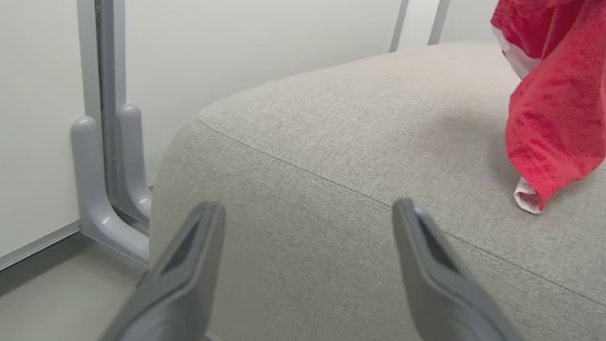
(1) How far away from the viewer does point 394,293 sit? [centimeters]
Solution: 33.1 centimeters.
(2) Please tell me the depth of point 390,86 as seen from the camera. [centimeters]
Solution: 53.6 centimeters.
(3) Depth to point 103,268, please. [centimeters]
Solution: 72.0 centimeters.
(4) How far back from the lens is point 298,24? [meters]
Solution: 1.004 meters.
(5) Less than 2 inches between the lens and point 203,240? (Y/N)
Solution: N.
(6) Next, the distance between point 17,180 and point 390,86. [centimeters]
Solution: 49.1 centimeters.
